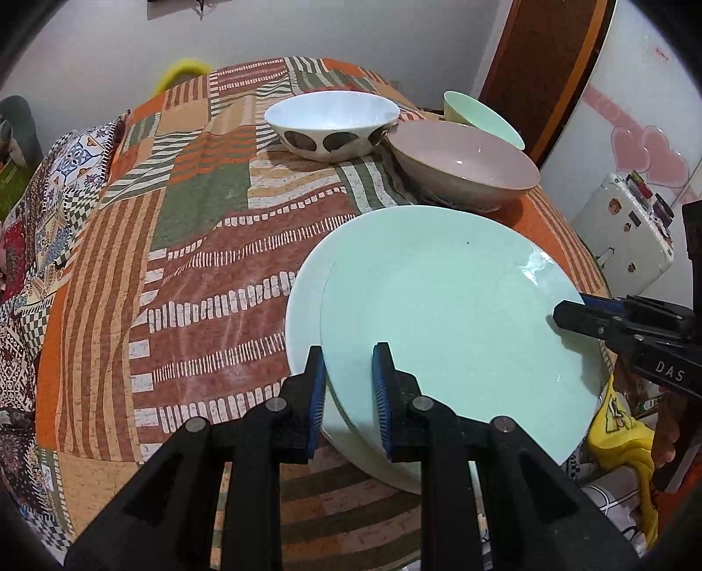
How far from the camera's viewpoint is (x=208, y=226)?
0.681 ft

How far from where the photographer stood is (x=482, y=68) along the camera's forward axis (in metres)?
1.482

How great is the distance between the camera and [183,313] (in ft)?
0.536

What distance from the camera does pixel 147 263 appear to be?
0.627 ft

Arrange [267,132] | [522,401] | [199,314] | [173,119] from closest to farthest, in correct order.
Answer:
[522,401] < [199,314] < [267,132] < [173,119]

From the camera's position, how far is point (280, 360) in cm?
15.3

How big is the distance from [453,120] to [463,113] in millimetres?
87

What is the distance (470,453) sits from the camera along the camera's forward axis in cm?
6.2

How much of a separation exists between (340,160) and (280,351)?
0.189m

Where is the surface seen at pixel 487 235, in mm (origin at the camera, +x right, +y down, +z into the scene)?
(102, -37, 183)

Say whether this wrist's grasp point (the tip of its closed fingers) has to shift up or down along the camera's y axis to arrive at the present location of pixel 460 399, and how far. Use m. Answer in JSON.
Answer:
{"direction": "down", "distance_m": 0.024}

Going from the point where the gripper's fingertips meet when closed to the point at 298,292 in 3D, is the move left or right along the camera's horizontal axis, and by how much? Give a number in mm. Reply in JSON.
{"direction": "left", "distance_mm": 28}

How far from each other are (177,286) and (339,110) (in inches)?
10.91

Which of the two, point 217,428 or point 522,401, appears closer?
point 217,428

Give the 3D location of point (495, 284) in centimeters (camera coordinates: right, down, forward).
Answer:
(9.9, 0.1, 16.8)

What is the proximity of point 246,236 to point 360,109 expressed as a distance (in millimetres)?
220

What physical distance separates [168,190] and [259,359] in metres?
0.234

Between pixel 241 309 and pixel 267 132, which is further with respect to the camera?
pixel 267 132

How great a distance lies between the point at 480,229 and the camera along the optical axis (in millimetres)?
184

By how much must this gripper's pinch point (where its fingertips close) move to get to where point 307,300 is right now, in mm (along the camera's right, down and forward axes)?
(-23, -26, 7)

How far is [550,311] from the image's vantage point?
154 millimetres

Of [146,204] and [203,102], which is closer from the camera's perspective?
[146,204]

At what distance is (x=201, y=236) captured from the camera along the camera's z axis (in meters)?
0.203

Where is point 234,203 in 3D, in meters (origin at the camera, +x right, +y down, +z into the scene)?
(-0.108, -0.074, 0.221)

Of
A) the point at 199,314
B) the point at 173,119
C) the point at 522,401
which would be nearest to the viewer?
the point at 522,401

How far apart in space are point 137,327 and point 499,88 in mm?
2426

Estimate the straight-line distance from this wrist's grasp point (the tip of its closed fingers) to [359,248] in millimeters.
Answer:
62
